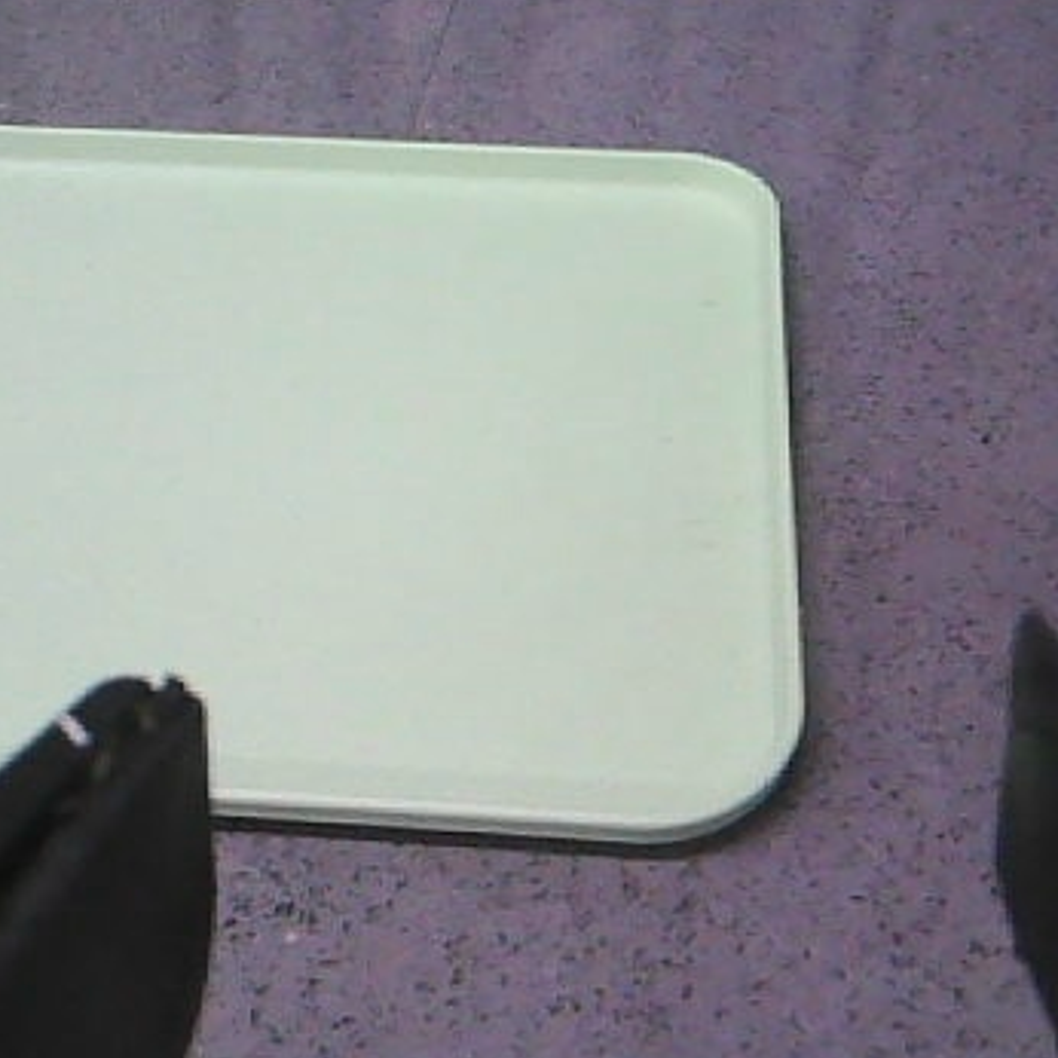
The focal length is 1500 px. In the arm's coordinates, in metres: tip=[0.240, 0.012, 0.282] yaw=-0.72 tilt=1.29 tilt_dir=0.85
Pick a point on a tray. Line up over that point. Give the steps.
Tray: at (380, 441)
Where the gripper would land: below the picture
Gap right in the picture: about -0.060 m
Gap up in the picture: about 0.240 m
Picture right, in the arm's axes = (cos(yaw), sin(yaw)) = (cos(-0.72), sin(-0.72)) = (0.752, -0.659)
Picture up, in the arm's axes = (-sin(yaw), cos(yaw)) = (0.659, 0.752)
Move = gap right * picture right + gap up * picture up = -0.060 * (0.752, -0.659) + 0.240 * (0.659, 0.752) = (0.113, 0.220) m
Goal = tip + move = (0.240, 0.012) + (0.113, 0.220) = (0.353, 0.232) m
Distance to move = sqrt(0.113^2 + 0.220^2) = 0.247 m
Lined up before the move (within 0.02 m)? 0.247 >= 0.02, so no
